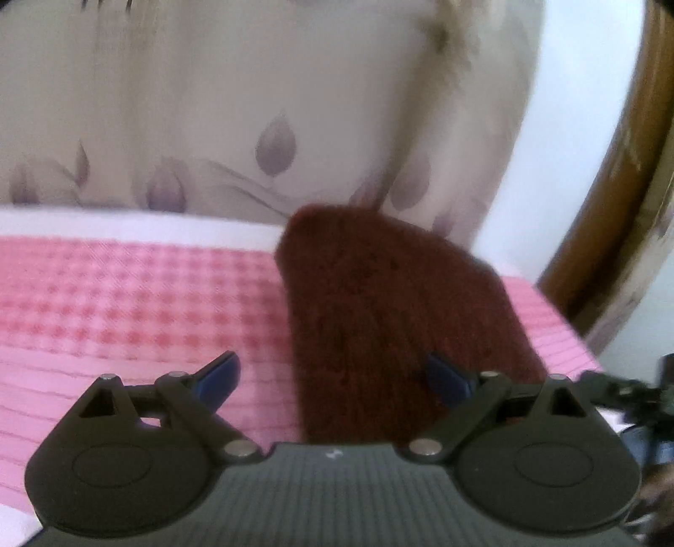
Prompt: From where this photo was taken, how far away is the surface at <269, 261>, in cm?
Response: It's about 35.7 centimetres away.

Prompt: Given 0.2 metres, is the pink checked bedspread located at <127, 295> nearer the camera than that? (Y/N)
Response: N

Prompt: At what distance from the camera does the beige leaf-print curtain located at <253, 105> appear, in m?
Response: It's about 0.330 metres away.

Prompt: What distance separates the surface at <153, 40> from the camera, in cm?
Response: 22.9 centimetres, roughly.

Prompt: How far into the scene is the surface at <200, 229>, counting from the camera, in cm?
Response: Roughly 36.7 centimetres.

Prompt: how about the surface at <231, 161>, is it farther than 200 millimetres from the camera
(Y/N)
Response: Y

